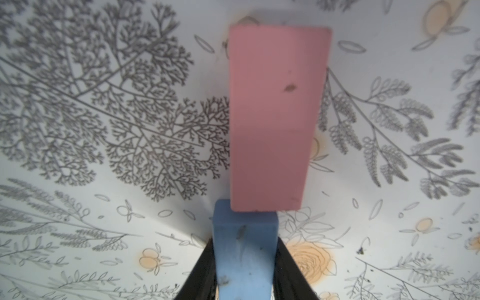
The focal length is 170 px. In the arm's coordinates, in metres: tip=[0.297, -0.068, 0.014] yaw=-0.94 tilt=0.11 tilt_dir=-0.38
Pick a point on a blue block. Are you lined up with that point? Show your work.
Blue block: at (244, 260)
Spot straight below the gripper: (242, 244)
Offset right in the image ≈ 0.000 m
Offset up in the image ≈ 0.009 m (as if seen from straight overhead; perspective puts the point's pixel below the landing spot)
Image right, in the arm's axes = (cos(yaw), sin(yaw)) = (cos(-0.94), sin(-0.94)) = (0.590, -0.808)
Image up, in the arm's axes = (-sin(yaw), cos(yaw)) = (0.808, 0.590)
Move = offset right × image right + offset up × image up = 0.000 × (0.590, -0.808) + 0.009 × (0.808, 0.590) = (0.007, 0.005) m
New position = tip + move = (0.297, -0.068) + (0.007, 0.005) = (0.304, -0.063) m
Length of the move = √(0.007² + 0.005²) = 0.009 m
Lined up (within 0.02 m)? 0.009 < 0.02, so yes
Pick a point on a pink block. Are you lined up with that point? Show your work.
Pink block: at (275, 117)
Spot straight below the gripper: (242, 244)
Offset right in the image ≈ 0.010 m
Offset up in the image ≈ 0.071 m
Image right, in the arm's axes = (cos(yaw), sin(yaw)) = (cos(-0.94), sin(-0.94)) = (0.590, -0.808)
Image up, in the arm's axes = (-sin(yaw), cos(yaw)) = (0.808, 0.590)
Move = offset right × image right + offset up × image up = 0.010 × (0.590, -0.808) + 0.071 × (0.808, 0.590) = (0.063, 0.034) m
New position = tip + move = (0.297, -0.068) + (0.063, 0.034) = (0.360, -0.034) m
Length of the move = √(0.063² + 0.034²) = 0.072 m
Lined up (within 0.02 m)? 0.072 ≥ 0.02, so no
